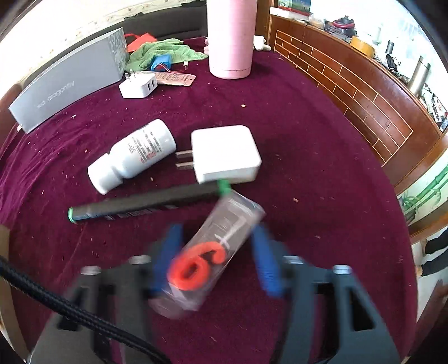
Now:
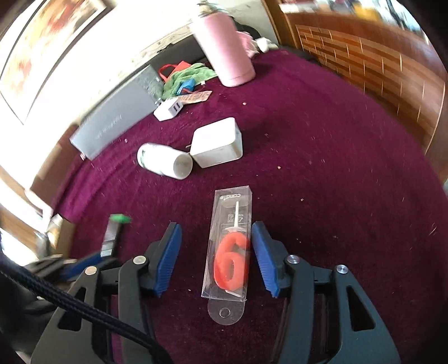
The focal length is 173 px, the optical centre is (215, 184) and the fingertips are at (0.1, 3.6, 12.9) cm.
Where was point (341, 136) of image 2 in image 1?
[346, 174]
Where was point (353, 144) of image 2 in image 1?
[356, 185]
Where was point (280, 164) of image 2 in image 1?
[295, 196]
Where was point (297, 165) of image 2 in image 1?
[311, 200]
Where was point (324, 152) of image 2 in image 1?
[334, 189]
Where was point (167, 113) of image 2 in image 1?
[138, 90]
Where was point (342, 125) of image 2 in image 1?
[346, 163]
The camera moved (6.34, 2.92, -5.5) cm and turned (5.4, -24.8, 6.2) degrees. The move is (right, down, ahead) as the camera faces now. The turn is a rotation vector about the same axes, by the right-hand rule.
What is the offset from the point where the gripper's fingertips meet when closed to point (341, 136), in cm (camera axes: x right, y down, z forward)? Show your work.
Same point in image 1: (346, 174)
Lens distortion: too large to triangulate
Depth by eye: about 13.2 cm
Right of the camera: about 12.5 cm
Down from the camera: about -4.7 cm
From the fingertips = (right, down, depth) - fingertips = (12.5, -4.7, 13.2) - (0.1, 3.6, 12.9) = (12.4, -8.3, 0.3) cm
Is that point where the fingertips would close? no
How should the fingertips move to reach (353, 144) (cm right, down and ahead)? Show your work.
Same point in image 1: (356, 185)
Lens distortion: too large to triangulate
Depth by eye: about 12.1 cm
Right of the camera: about 13.0 cm
Down from the camera: about -3.8 cm
From the fingertips = (right, down, depth) - fingertips = (13.0, -3.8, 12.1) - (0.1, 3.6, 12.9) = (12.9, -7.4, -0.8) cm
Is that point where the fingertips would close? no
